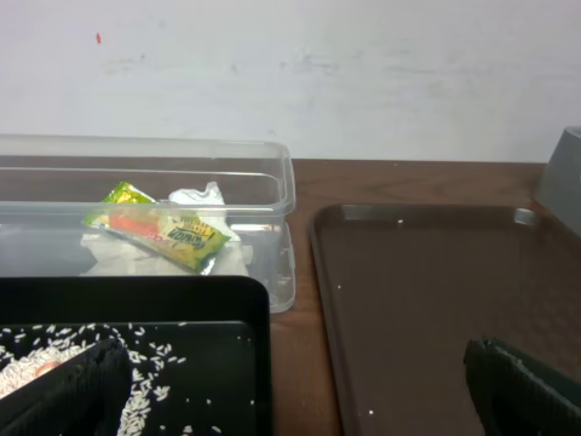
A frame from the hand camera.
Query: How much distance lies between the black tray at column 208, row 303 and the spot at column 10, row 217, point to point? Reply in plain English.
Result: The distance of the black tray at column 208, row 303 from the spot at column 10, row 217 is about 6.2 inches.
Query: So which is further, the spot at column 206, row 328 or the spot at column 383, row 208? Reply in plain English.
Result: Comparing the spot at column 383, row 208 and the spot at column 206, row 328, the more distant object is the spot at column 383, row 208.
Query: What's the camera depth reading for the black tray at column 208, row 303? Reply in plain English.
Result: From the lens, the black tray at column 208, row 303 is about 12.4 inches away.
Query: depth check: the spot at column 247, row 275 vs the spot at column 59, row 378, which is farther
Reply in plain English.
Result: Comparing the spot at column 59, row 378 and the spot at column 247, row 275, the more distant object is the spot at column 247, row 275.
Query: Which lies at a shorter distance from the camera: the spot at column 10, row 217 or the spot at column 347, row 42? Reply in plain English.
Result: Between the spot at column 347, row 42 and the spot at column 10, row 217, the nearer to the camera turns out to be the spot at column 10, row 217.
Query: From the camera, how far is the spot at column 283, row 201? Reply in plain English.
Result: Looking through the camera, the spot at column 283, row 201 is about 11.6 inches away.
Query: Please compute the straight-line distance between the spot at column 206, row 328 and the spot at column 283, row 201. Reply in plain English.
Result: Between the spot at column 206, row 328 and the spot at column 283, row 201, the distance is 4.8 inches.
